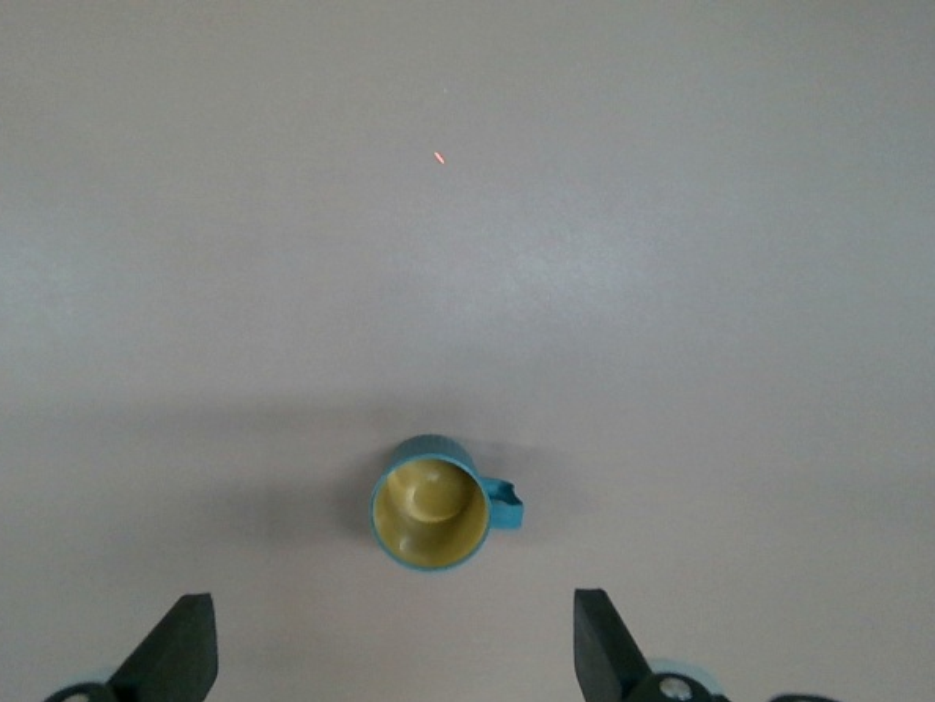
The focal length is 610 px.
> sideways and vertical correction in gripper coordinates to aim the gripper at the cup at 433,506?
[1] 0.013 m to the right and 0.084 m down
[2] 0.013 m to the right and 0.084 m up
[1] 0.013 m to the right and 0.084 m down
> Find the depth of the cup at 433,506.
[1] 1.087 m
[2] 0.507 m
[2] 0.507 m
